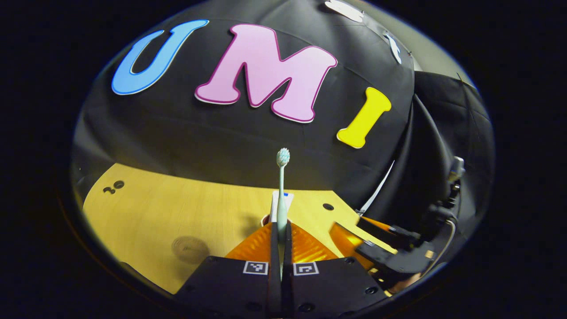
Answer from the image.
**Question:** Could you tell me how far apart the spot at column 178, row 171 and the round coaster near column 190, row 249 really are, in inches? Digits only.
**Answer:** 12.8

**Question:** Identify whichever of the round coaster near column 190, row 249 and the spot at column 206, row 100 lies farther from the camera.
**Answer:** spot at column 206, row 100

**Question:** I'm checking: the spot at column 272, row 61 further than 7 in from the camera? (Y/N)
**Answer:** Y.

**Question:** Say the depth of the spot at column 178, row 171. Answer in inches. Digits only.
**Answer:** 16.3

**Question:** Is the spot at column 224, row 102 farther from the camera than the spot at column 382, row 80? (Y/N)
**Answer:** N.

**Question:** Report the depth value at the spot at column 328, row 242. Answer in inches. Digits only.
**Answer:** 14.0

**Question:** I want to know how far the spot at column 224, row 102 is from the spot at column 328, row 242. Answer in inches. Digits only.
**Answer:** 21.5

